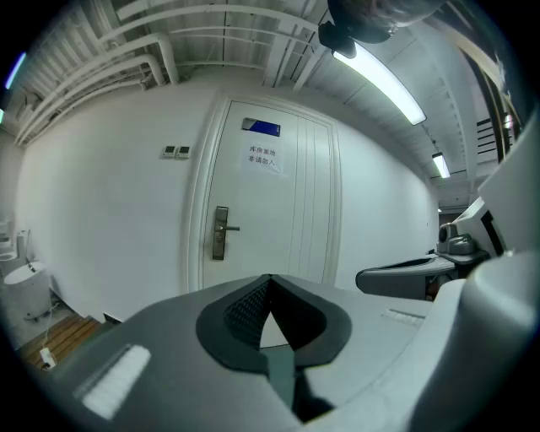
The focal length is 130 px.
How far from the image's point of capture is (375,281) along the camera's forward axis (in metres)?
0.095

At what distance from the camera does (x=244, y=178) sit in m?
0.805

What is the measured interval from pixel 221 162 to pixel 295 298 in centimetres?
87.2

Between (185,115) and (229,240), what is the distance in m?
0.987

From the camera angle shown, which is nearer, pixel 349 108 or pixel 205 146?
pixel 205 146

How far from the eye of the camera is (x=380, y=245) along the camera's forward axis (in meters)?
1.089

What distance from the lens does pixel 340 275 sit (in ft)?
3.054

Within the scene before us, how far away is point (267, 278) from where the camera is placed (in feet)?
0.321

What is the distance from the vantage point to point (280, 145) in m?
0.879

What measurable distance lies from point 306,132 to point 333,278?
4.037 feet

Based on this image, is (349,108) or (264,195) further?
(349,108)

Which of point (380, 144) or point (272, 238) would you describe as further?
point (380, 144)

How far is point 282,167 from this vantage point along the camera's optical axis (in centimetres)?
87.2

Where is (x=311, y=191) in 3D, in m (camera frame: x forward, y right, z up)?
(0.918, 0.313, 0.172)

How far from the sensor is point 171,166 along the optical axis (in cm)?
68.6

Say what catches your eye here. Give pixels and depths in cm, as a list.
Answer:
- blue sign (263, 126): 85.5 cm
- paper notice (263, 157): 84.3 cm

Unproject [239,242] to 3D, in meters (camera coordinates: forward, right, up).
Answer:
(0.777, -0.192, -0.179)

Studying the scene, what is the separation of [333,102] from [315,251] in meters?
1.593
